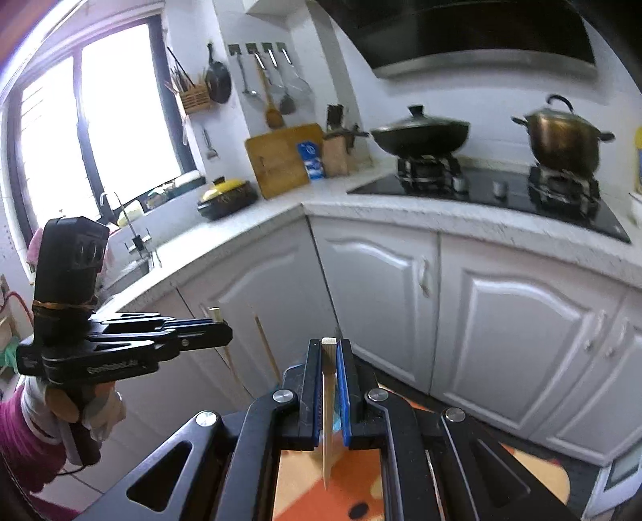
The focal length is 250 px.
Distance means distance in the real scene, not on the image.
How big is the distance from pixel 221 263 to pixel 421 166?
0.67 meters

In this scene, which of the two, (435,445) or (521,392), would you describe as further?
(521,392)

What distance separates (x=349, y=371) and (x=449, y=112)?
1047 millimetres

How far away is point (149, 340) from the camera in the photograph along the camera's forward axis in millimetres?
124

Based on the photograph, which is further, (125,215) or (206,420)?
(125,215)

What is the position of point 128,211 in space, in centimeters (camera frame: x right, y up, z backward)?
(-87.4, 32.8, -82.2)

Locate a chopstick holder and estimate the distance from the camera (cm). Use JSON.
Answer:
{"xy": [196, 98], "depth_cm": 77.6}

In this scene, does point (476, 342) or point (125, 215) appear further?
point (125, 215)

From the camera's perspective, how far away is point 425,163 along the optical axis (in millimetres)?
675

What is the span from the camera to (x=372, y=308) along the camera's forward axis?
0.81 metres

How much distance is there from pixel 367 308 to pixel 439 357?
0.29 meters

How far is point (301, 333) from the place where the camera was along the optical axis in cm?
93.7

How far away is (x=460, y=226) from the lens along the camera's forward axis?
411 mm

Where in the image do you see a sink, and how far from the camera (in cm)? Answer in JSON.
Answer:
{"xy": [133, 257], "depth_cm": 82.3}

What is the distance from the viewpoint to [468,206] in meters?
0.43

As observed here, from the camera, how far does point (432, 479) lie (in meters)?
0.04

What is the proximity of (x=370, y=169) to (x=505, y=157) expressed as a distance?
61.5 cm

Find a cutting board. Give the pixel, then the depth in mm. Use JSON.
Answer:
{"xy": [281, 158], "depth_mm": 947}

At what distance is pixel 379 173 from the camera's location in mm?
905

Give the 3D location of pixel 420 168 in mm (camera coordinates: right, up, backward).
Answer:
(301, 357, -664)
